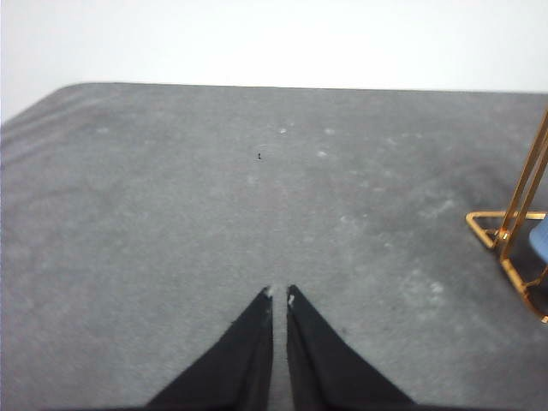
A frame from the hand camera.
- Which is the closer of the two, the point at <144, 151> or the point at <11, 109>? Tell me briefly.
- The closer one is the point at <144, 151>.
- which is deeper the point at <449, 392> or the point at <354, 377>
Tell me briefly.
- I think the point at <449, 392>.
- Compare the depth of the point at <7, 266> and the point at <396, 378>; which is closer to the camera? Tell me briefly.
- Closer: the point at <396, 378>
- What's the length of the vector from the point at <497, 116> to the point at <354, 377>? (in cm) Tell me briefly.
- approx 63.9 cm
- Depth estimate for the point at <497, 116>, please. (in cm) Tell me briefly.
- It's 60.2 cm away.
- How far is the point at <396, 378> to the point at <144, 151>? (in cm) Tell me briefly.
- Approximately 37.5 cm.
